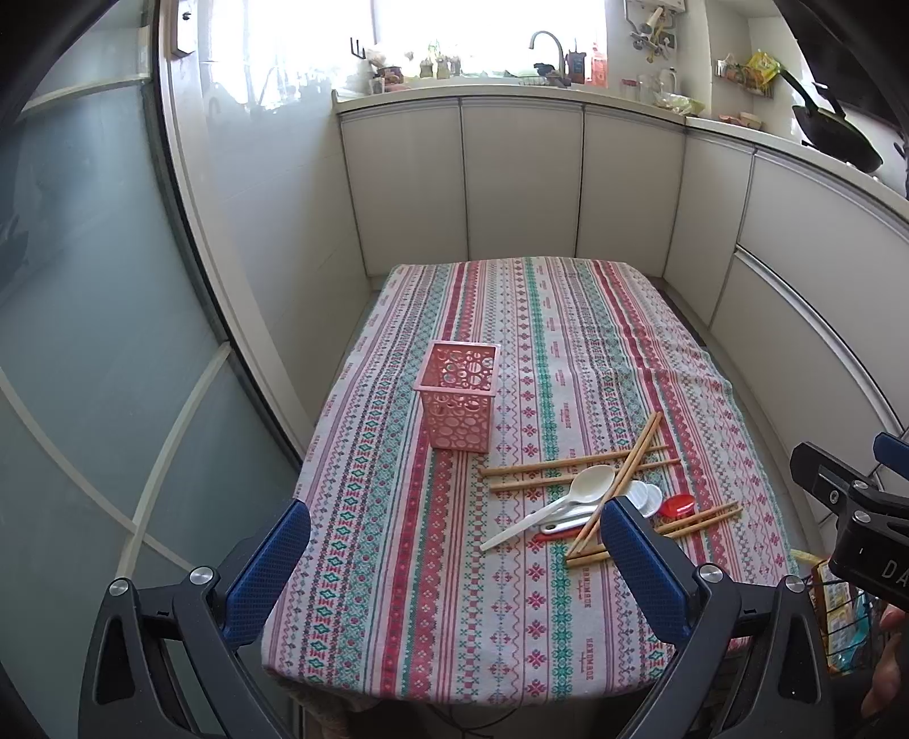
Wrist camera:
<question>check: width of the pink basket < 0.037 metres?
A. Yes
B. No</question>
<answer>B</answer>
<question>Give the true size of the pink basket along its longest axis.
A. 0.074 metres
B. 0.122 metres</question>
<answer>B</answer>
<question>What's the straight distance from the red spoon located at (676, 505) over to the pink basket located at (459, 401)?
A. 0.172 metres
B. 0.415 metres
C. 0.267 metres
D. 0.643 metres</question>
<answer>C</answer>
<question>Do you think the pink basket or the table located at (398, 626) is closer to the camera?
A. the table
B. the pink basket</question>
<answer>A</answer>
